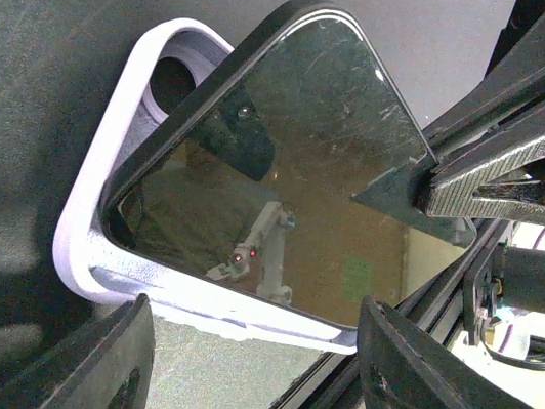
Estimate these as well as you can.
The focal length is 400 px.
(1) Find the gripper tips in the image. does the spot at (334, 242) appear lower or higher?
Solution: The spot at (334, 242) is higher in the image.
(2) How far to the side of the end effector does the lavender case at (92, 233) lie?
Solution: I'd say 37 mm to the left.
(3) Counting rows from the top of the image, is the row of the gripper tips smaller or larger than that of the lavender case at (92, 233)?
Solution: The row number is larger for the gripper tips.
